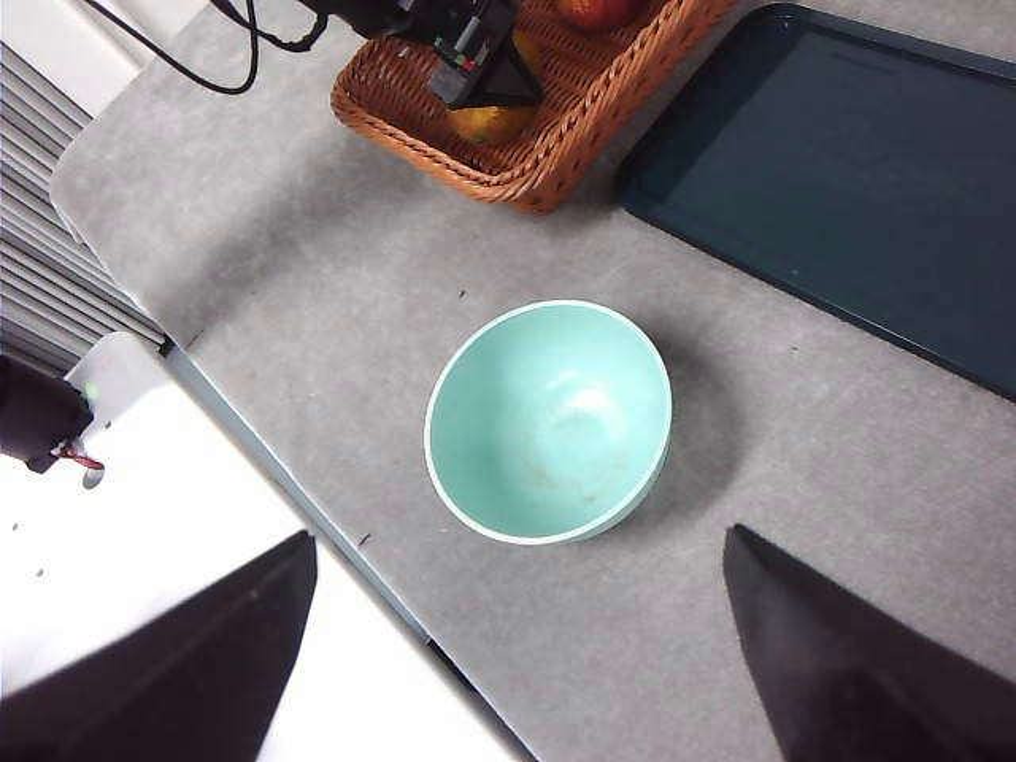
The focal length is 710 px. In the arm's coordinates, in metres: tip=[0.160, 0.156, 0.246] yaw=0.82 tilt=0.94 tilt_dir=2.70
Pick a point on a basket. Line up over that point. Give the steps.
Basket: at (559, 156)
Spot straight below the gripper: (724, 689)
Error right in the image ≈ -0.042 m
Error up in the image ≈ 0.256 m
Image right, in the arm's axes = (cos(yaw), sin(yaw)) = (cos(0.82), sin(0.82)) = (0.682, 0.731)
Image up, in the arm's axes = (-sin(yaw), cos(yaw)) = (-0.731, 0.682)
Move = error right × image right + error up × image up = -0.042 × (0.682, 0.731) + 0.256 × (-0.731, 0.682) = (-0.216, 0.144) m
Goal = tip + move = (0.160, 0.156) + (-0.216, 0.144) = (-0.056, 0.300) m
Length of the move = √((-0.216)² + 0.144²) = 0.260 m
Lined up to begin with (within 0.02 m)? 0.260 ≥ 0.02, so no
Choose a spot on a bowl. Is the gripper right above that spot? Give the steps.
Bowl: at (548, 419)
Spot straight below the gripper: (724, 689)
Error right in the image ≈ -0.072 m
Error up in the image ≈ 0.131 m
Image right, in the arm's axes = (cos(yaw), sin(yaw)) = (cos(0.82), sin(0.82)) = (0.682, 0.731)
Image up, in the arm's axes = (-sin(yaw), cos(yaw)) = (-0.731, 0.682)
Move = error right × image right + error up × image up = -0.072 × (0.682, 0.731) + 0.131 × (-0.731, 0.682) = (-0.145, 0.037) m
Goal = tip + move = (0.160, 0.156) + (-0.145, 0.037) = (0.015, 0.193) m
Length of the move = √((-0.145)² + 0.037²) = 0.150 m
Lined up (within 0.02 m)? 0.150 ≥ 0.02, so no
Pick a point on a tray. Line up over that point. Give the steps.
Tray: at (858, 177)
Spot straight below the gripper: (724, 689)
Error right in the image ≈ 0.102 m
Error up in the image ≈ 0.242 m
Image right, in the arm's axes = (cos(yaw), sin(yaw)) = (cos(0.82), sin(0.82)) = (0.682, 0.731)
Image up, in the arm's axes = (-sin(yaw), cos(yaw)) = (-0.731, 0.682)
Move = error right × image right + error up × image up = 0.102 × (0.682, 0.731) + 0.242 × (-0.731, 0.682) = (-0.107, 0.240) m
Goal = tip + move = (0.160, 0.156) + (-0.107, 0.240) = (0.053, 0.396) m
Length of the move = √((-0.107)² + 0.240²) = 0.263 m
Lined up to begin with (within 0.02 m)? 0.263 ≥ 0.02, so no
